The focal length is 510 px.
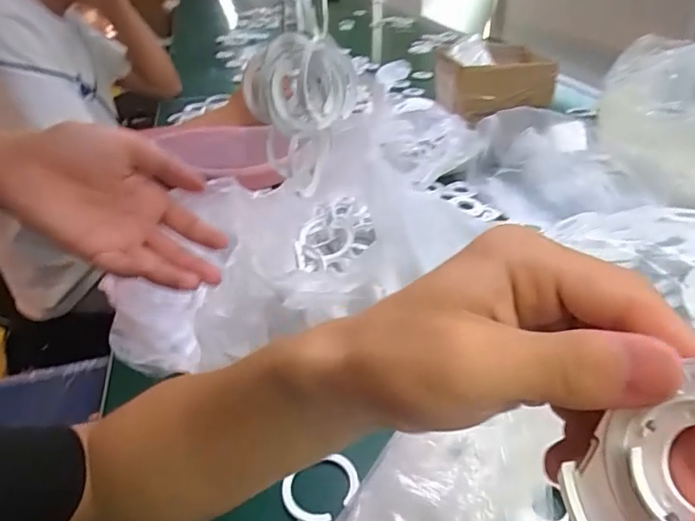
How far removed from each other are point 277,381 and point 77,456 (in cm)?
15.5

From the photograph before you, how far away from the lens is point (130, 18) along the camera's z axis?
87.7 cm

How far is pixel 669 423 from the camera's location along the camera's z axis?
12.9 cm

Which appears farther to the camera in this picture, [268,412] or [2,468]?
[2,468]

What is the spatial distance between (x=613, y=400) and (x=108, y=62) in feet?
3.672

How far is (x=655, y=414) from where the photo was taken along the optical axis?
0.131m

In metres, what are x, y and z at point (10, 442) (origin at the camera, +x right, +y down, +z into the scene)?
(-0.174, 0.094, 0.276)

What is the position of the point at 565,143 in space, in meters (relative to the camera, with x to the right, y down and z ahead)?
(0.305, -0.165, 0.691)

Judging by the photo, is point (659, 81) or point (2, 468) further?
point (659, 81)

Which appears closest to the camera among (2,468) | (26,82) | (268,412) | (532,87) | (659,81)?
(268,412)

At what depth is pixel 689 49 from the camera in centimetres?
55.2

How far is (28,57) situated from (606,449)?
0.811 meters

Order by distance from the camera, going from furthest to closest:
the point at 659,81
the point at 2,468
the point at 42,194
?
the point at 659,81 > the point at 42,194 > the point at 2,468

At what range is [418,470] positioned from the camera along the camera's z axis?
282 millimetres

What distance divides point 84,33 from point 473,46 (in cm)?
71.4

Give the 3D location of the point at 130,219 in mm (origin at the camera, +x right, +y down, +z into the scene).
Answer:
(-154, -30, 371)

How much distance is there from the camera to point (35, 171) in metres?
0.330

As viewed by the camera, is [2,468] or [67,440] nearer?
[2,468]

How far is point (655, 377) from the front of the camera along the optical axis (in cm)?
12.7

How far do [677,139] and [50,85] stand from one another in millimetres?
794

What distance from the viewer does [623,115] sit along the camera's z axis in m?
0.646

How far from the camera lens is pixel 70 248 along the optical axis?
0.343 m

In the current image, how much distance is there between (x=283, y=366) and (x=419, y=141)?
0.540 meters
